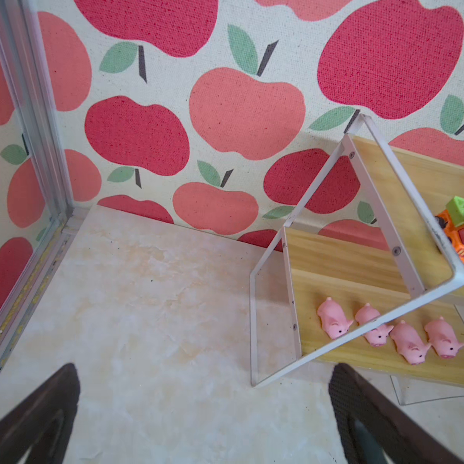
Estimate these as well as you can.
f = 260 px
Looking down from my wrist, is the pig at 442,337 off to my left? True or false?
false
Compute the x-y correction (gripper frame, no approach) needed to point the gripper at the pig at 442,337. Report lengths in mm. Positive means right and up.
(327, -198)
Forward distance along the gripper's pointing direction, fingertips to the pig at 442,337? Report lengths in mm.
189
